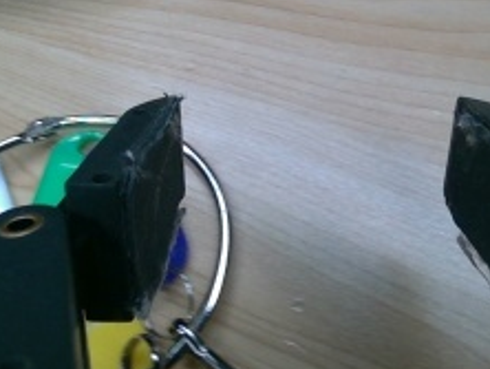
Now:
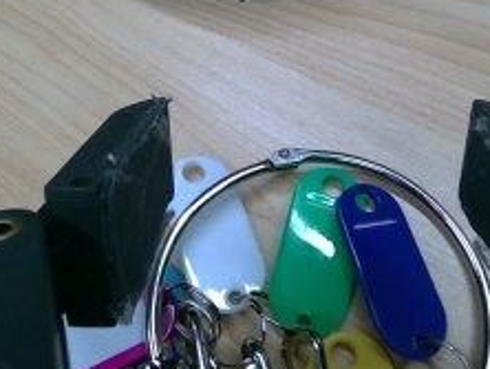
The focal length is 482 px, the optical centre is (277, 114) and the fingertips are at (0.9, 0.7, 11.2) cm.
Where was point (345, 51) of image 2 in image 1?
[119, 25]
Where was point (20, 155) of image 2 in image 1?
out of view
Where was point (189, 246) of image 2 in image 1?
out of view
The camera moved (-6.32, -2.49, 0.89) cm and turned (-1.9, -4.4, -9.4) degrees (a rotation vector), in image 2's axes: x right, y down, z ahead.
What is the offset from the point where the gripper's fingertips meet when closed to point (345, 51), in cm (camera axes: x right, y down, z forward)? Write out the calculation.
Match in image 1: (119, 25)
Lens distortion: small
With the camera's turn undone = (119, 25) rotated by (1.9, 4.4, 9.4) degrees = (175, -11)
Disparity in x = 175 - 345 = -170 px
Pixels from centre = 175 - 277 = -102 px
Depth = (focal length * move right - pixels from centre * move ahead) / disparity = (482 * (-6.32) - (-102) * 0.89) / (-170) = (-3046.24 - (-90.78)) / (-170) = -2955.46 / (-170) = 17.4 cm
Right of the camera = (x - centre x) * depth / focal length = (345 - 277) * 17.4 / 482 = 2.5 cm
Down from the camera = (y - centre y) * depth / focal length = (51 - 114) * 17.4 / 482 = -2.3 cm
Offset = (right, down, depth) - fingertips = (2.5, -2.3, 17.4) - (0.9, 0.7, 11.2) = (1.6, -3.0, 6.2) cm
Between the fingers? no
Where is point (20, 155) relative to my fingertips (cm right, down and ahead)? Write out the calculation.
Match in image 1: out of view, so can't triangulate
Depth ~ 15.7 cm
Right of the camera = (x - centre x) * depth / focal length = (20 - 277) * 15.7 / 482 = -8.4 cm
Down from the camera = (y - centre y) * depth / focal length = (155 - 114) * 15.7 / 482 = 1.3 cm
Offset = (right, down, depth) - fingertips = (-8.4, 1.3, 15.7) - (0.9, 0.7, 11.2) = (-9.3, 0.6, 4.5) cm
Between the fingers? no
